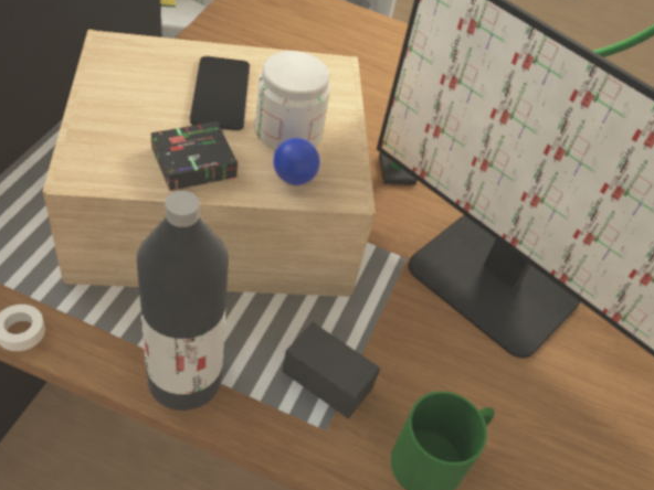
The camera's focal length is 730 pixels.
[INFO] point (307, 142) depth from viewpoint: 872 millimeters
[INFO] the block at (330, 370) distance to camera: 871 millimeters
[INFO] how much farther the phone at (221, 93) is than the bottle at (182, 306): 269 millimeters
[INFO] the box at (193, 156) z distance from camera: 870 millimeters
[INFO] point (186, 270) depth value: 687 millimeters
